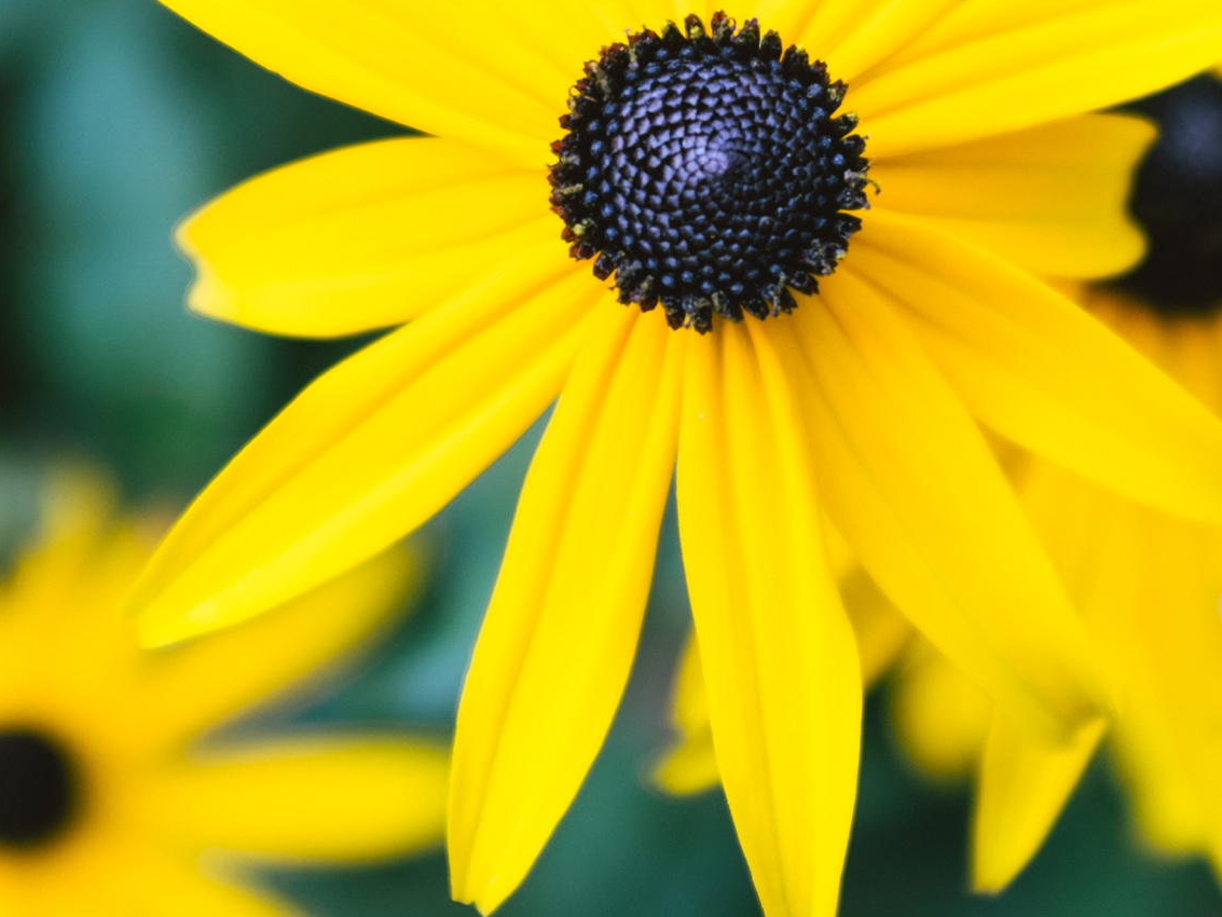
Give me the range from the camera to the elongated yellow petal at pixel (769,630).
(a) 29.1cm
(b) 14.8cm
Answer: b
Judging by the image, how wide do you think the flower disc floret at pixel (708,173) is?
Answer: 1.6cm
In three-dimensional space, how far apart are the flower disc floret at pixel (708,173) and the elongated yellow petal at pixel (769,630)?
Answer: 2.4cm
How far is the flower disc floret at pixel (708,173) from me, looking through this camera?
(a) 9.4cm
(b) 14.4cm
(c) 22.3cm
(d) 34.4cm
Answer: b
